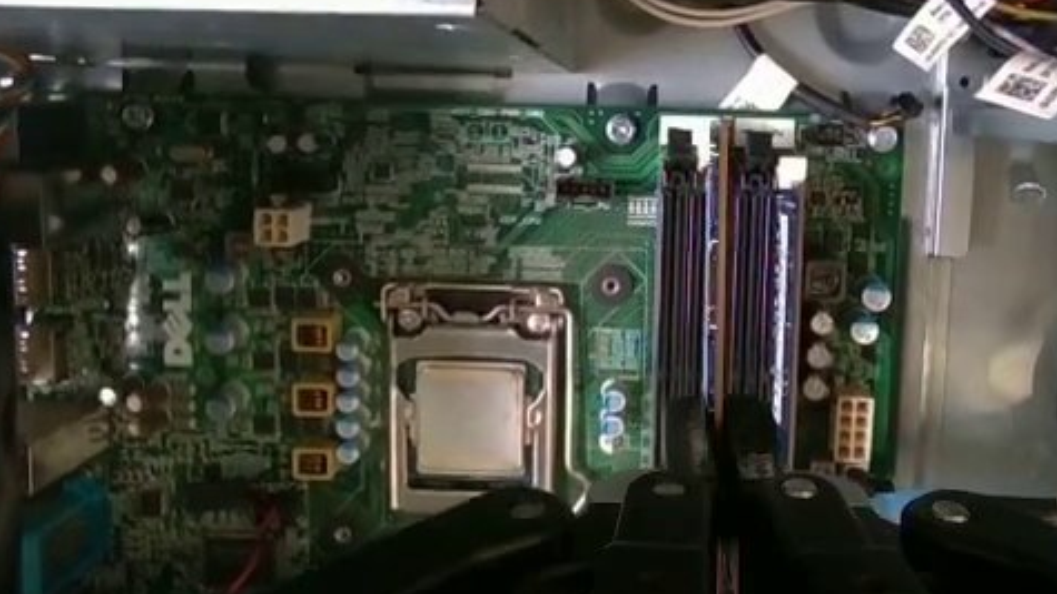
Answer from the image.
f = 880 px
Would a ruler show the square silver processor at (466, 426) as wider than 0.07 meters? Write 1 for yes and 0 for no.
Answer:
0
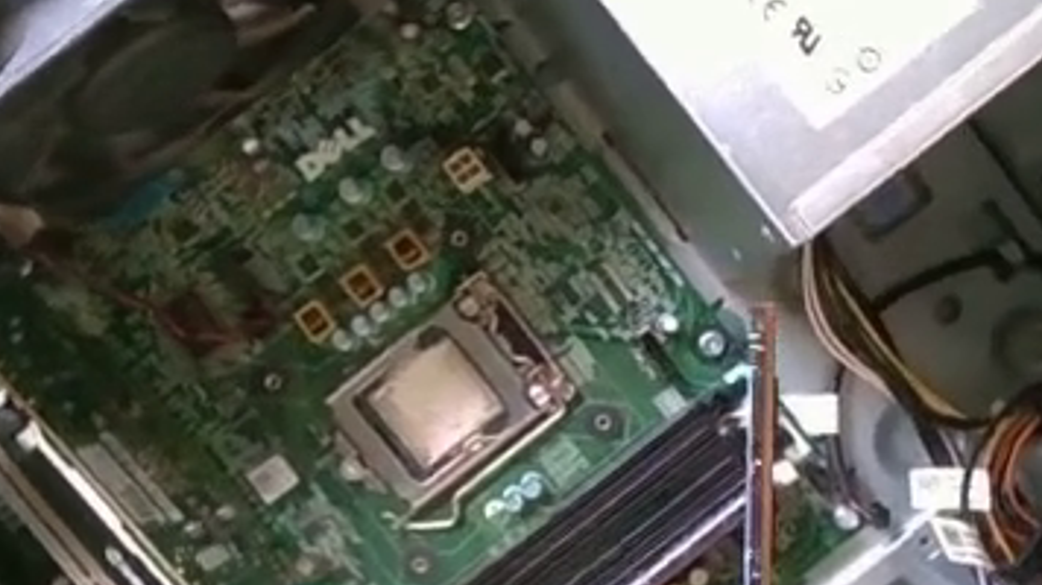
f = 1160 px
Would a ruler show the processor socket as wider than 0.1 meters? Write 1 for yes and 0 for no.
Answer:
0
